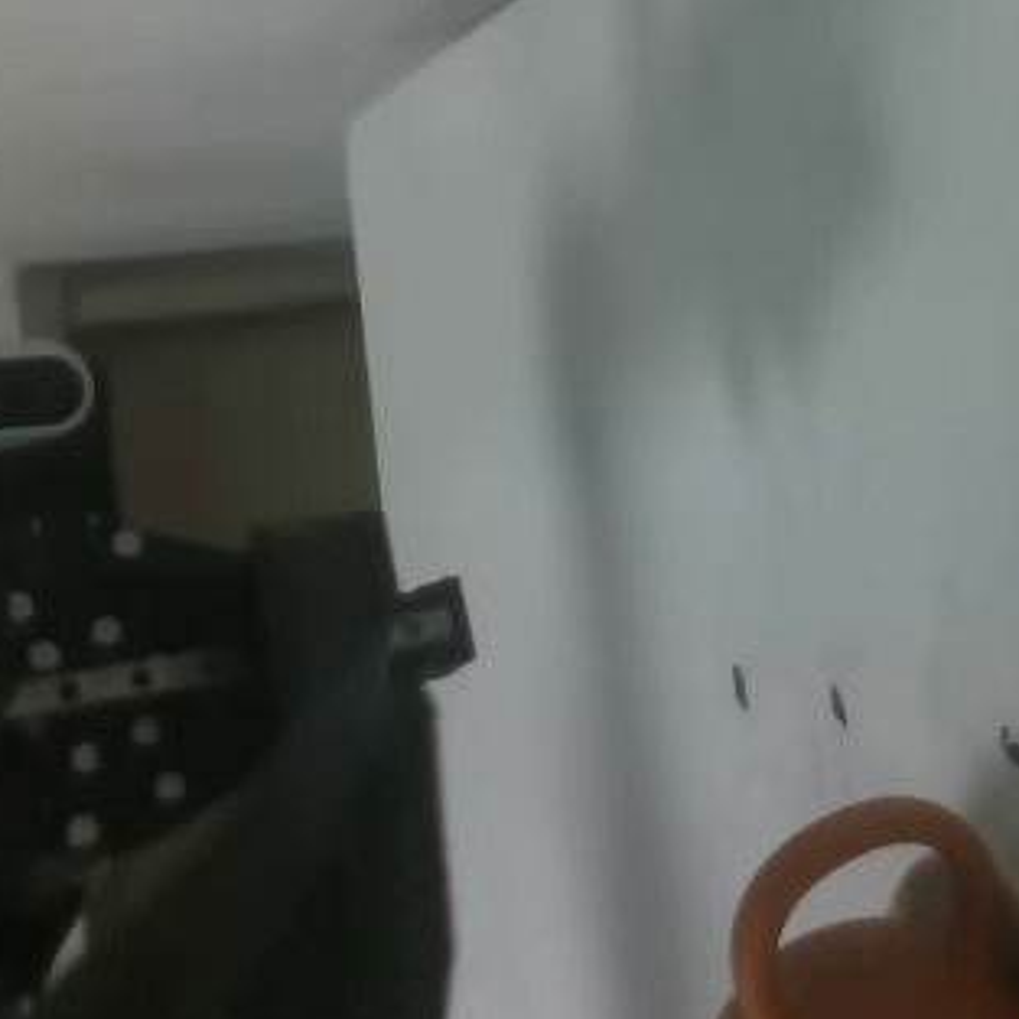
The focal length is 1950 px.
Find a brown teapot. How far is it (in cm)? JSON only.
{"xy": [877, 975], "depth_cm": 39.9}
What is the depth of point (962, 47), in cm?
48.7
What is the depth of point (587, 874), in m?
0.751
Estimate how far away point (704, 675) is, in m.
0.637
